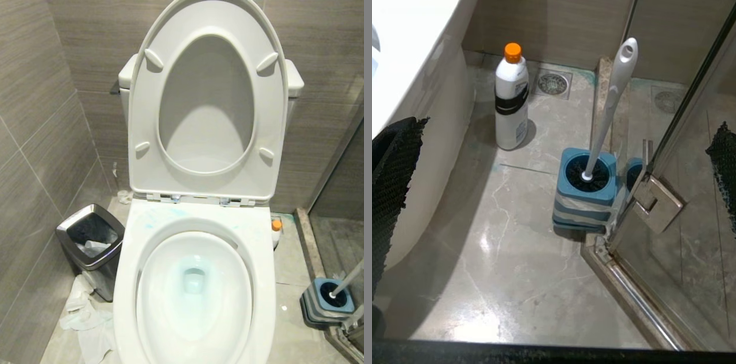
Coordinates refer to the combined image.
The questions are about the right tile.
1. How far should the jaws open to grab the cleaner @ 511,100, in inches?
Around 2.9 in
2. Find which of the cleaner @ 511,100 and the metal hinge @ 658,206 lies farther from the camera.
The cleaner
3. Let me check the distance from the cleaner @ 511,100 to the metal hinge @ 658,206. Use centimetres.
Around 38.9 cm
